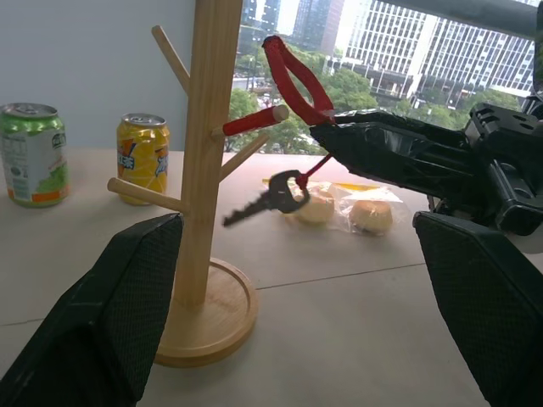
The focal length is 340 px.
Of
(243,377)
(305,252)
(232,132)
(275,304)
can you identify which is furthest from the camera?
(305,252)

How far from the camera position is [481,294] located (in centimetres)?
7.0

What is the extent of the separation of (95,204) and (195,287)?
0.777ft

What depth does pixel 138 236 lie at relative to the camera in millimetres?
75

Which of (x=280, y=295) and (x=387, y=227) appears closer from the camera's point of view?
(x=280, y=295)

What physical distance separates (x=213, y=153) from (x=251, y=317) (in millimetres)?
158

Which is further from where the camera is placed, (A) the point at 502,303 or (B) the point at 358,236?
(B) the point at 358,236

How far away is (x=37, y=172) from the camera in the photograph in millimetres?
392

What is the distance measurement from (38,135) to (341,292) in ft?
1.255

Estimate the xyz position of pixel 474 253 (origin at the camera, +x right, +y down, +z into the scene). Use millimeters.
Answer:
(44, 11, 73)

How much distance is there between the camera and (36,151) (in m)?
0.382

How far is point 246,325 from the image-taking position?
29.8 centimetres

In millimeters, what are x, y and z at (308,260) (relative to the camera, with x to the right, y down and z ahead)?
(46, 71, 427)

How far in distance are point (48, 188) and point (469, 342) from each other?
45.8 cm

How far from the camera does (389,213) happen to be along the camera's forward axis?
510mm

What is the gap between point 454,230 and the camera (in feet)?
0.268

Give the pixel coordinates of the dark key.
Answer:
(269, 197)

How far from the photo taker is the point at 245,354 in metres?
0.283
